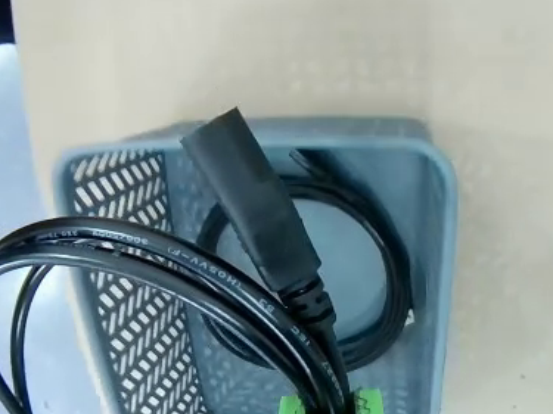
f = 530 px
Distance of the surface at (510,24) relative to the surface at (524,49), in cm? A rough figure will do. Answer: Estimated: 2 cm.
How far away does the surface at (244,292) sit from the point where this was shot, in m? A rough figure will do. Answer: Estimated at 0.13 m.
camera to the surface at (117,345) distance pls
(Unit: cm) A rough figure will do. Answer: 35 cm.
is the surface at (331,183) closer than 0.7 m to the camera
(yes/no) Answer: Yes
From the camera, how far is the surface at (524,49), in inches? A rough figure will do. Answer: About 13 in from the camera.
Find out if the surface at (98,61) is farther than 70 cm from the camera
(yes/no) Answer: No
